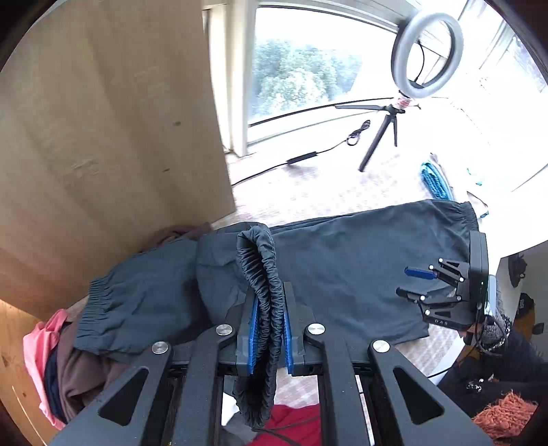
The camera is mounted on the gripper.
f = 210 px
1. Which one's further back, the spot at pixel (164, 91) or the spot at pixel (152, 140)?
the spot at pixel (152, 140)
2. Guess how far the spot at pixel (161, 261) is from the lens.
23.6 centimeters
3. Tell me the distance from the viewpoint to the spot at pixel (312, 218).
39.9 centimeters
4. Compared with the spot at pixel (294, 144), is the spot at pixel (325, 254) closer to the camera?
yes
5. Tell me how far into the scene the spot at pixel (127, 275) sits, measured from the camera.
21.6 centimeters
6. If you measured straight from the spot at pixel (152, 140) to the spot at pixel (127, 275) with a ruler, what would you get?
16.4 centimeters
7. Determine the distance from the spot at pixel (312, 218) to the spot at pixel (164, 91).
32.5 centimeters
